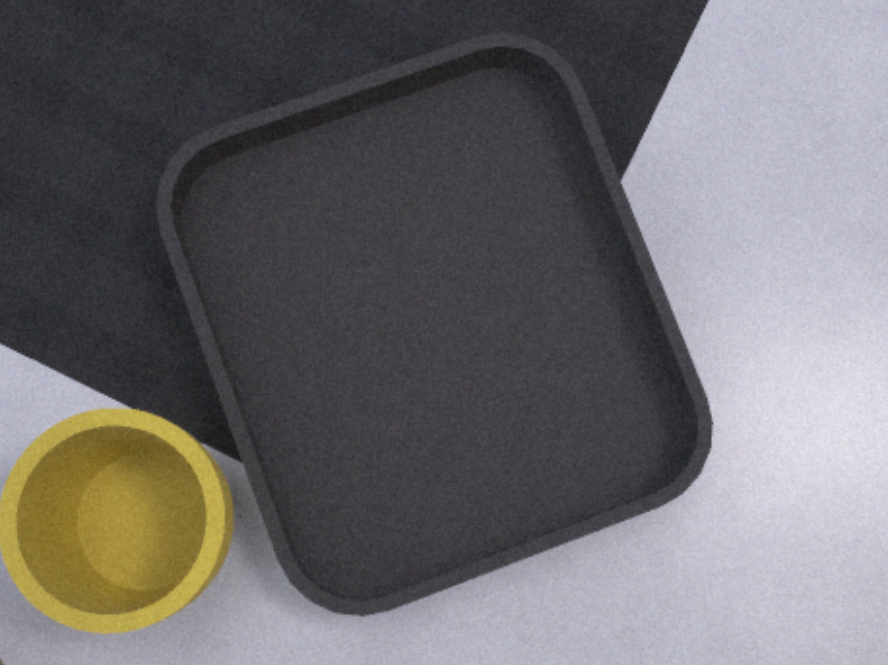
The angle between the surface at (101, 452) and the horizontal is 81 degrees.
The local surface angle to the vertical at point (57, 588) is 3 degrees.
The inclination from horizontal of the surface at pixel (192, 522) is 0 degrees.
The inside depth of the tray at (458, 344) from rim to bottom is 1.5cm.
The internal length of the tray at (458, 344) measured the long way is 13.6cm.
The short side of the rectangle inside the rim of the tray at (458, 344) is 11.9cm.
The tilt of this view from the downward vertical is 10 degrees.
